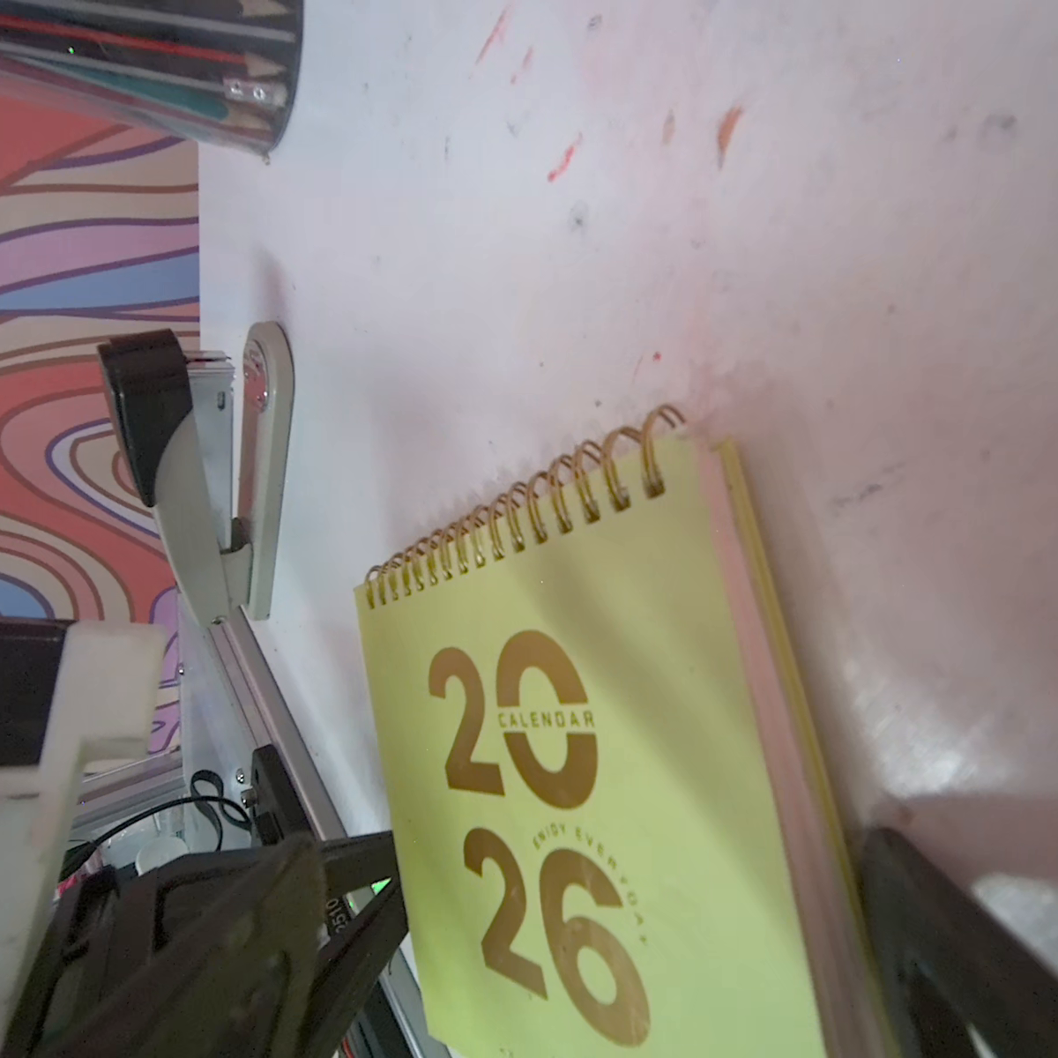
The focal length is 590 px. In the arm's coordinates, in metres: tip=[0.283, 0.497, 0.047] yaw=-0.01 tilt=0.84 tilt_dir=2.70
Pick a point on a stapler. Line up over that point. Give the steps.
Stapler: at (255, 458)
Where the gripper would land: (662, 823)
Error right in the picture ≈ -0.243 m
Error up in the picture ≈ 0.054 m
Picture right, in the arm's axes = (cos(yaw), sin(yaw)) = (cos(-0.01), sin(-0.01)) = (1.000, -0.010)
Picture up, in the arm's axes = (-sin(yaw), cos(yaw)) = (0.010, 1.000)
Move = error right × picture right + error up × picture up = -0.243 × (1.000, -0.010) + 0.054 × (0.010, 1.000) = (-0.242, 0.056) m
Target = tip + move = (0.283, 0.497) + (-0.242, 0.056) = (0.041, 0.553) m
Distance to move = √((-0.242)² + 0.056²) = 0.248 m
Already lined up (within 0.02 m)? 0.248 ≥ 0.02, so no
